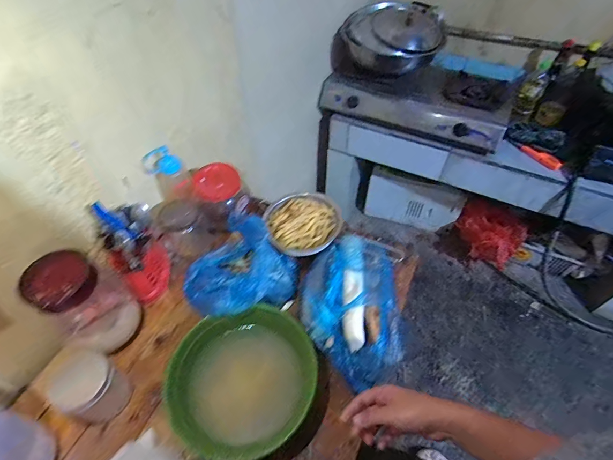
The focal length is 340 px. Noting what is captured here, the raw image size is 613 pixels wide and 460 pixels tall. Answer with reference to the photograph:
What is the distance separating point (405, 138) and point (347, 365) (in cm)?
105.7

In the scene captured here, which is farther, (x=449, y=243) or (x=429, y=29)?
(x=449, y=243)

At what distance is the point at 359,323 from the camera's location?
645mm

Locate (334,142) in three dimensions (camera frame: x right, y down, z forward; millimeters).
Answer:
(132, -409, 1616)

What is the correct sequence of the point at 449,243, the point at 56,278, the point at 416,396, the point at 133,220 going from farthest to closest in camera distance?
the point at 449,243
the point at 133,220
the point at 56,278
the point at 416,396

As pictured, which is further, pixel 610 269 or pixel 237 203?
pixel 610 269

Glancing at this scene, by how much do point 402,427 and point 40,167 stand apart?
2.171 ft

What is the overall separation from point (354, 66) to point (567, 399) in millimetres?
1645

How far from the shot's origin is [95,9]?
0.56m

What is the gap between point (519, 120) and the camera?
1.39m

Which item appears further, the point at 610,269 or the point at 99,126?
the point at 610,269

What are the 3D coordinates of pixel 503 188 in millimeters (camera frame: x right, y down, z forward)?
(792, -165, 1383)

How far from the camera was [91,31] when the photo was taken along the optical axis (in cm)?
56.8

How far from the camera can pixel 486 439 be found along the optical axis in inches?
16.36

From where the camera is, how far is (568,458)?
0.39 metres

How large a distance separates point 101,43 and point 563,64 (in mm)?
1598

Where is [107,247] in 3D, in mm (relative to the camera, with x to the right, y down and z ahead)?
(-381, 34, 657)

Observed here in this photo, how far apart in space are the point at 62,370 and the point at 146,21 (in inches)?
24.55

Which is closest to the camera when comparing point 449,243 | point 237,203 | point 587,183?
point 237,203

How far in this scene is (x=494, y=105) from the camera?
134.3 cm

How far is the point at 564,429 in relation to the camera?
1.40 meters

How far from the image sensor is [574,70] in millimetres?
1282

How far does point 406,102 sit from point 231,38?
0.78 metres
